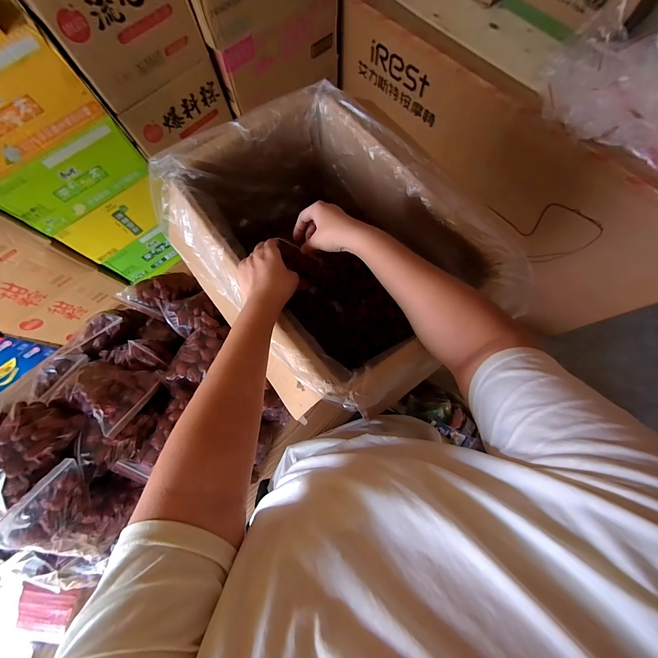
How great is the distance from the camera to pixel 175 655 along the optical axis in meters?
0.169

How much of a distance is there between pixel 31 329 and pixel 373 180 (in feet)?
4.607

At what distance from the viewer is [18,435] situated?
0.444 m

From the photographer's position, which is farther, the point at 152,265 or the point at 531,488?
the point at 152,265

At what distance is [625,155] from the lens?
67.5 centimetres

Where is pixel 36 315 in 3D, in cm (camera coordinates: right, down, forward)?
(-110.9, -5.4, 109.0)

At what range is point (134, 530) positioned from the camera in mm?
218

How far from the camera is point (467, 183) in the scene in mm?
1019

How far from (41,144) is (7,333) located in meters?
0.759

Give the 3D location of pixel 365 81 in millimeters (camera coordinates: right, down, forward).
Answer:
(134, -919, 1057)

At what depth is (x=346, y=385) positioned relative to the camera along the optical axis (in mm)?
379

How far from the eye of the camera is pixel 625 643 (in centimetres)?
12.2

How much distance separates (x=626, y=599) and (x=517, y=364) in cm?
18.3

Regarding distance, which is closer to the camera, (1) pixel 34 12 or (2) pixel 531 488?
(2) pixel 531 488

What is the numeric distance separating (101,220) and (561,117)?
139.6 cm

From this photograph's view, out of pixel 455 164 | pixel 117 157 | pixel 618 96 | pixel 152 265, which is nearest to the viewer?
pixel 618 96

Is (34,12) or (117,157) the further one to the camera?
(117,157)

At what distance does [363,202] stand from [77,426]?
677 mm

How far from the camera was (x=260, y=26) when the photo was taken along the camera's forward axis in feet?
2.679

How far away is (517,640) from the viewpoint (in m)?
0.137

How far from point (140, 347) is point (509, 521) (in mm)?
587

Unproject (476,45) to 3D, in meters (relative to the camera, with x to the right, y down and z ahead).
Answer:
(0.436, -0.837, 0.841)

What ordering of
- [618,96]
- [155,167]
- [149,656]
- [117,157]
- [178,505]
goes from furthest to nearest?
[117,157], [618,96], [155,167], [178,505], [149,656]
